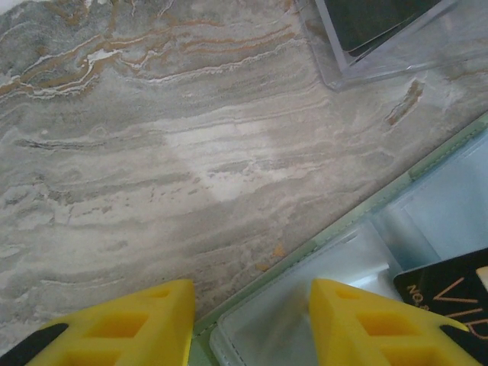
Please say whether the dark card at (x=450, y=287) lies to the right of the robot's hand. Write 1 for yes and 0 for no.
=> 1
